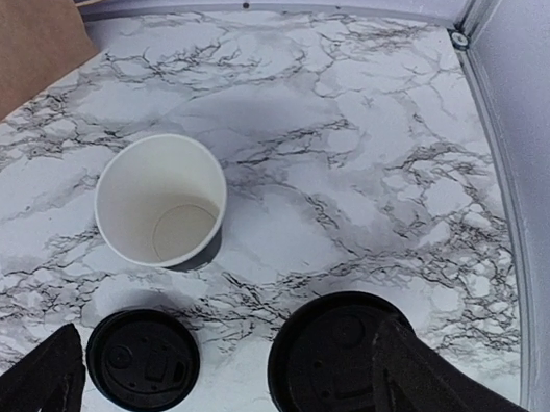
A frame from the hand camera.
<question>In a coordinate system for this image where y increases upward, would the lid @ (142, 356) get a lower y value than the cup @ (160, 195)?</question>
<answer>yes</answer>
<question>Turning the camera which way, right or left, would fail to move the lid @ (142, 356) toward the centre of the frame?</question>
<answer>right</answer>
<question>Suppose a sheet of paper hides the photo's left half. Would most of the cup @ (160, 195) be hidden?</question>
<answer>yes</answer>
